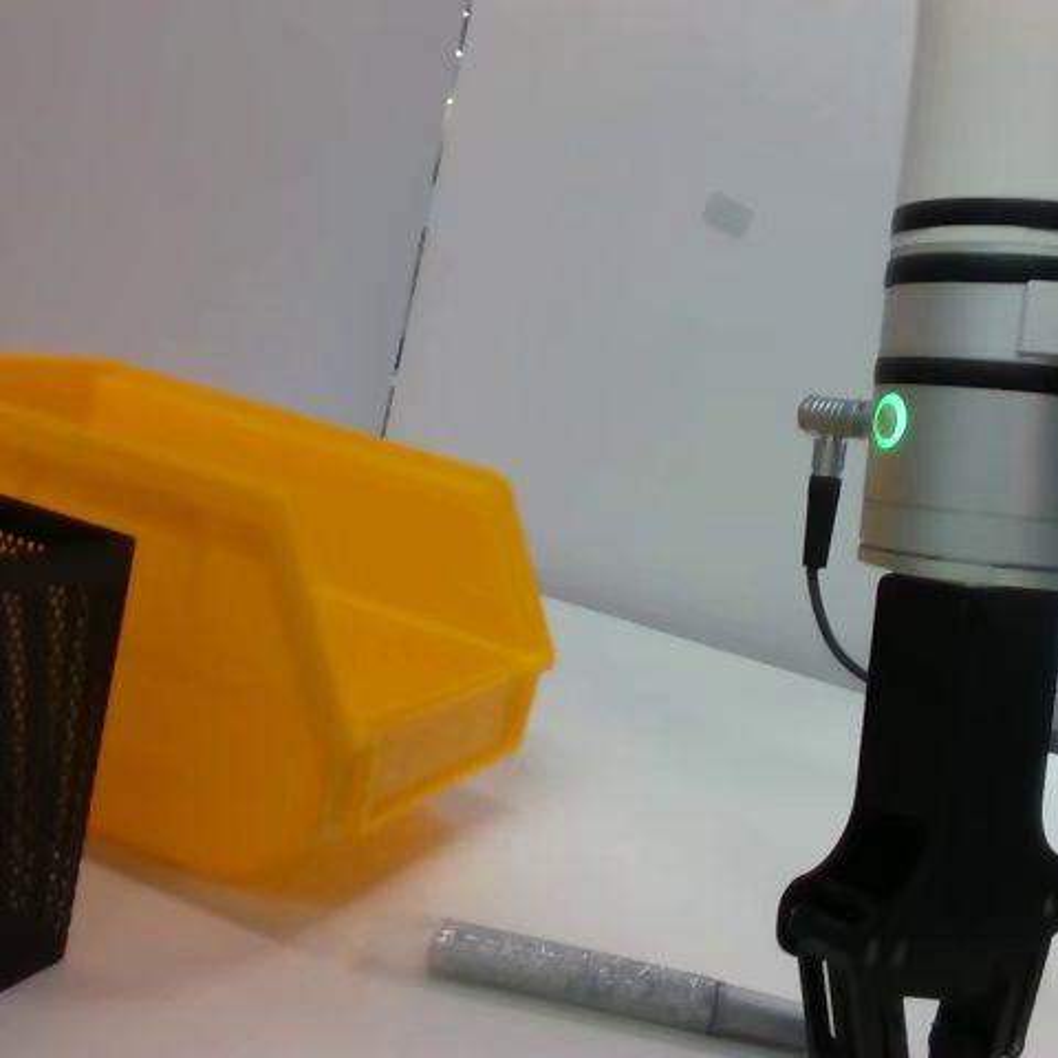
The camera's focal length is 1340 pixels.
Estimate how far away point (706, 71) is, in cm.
83.5
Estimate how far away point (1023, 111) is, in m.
0.278
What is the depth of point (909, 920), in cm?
29.1
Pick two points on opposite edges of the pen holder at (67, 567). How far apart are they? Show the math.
Physical size: about 10.9 cm
Edge pixels: (66, 519), (66, 948)
Size in pixels = 948 - 519 = 429 px
